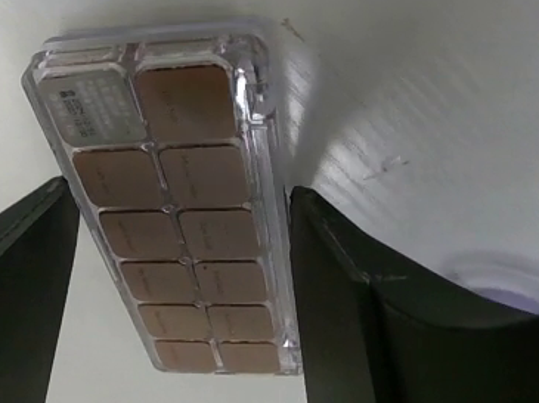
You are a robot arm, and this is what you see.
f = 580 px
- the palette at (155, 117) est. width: 5.0 cm
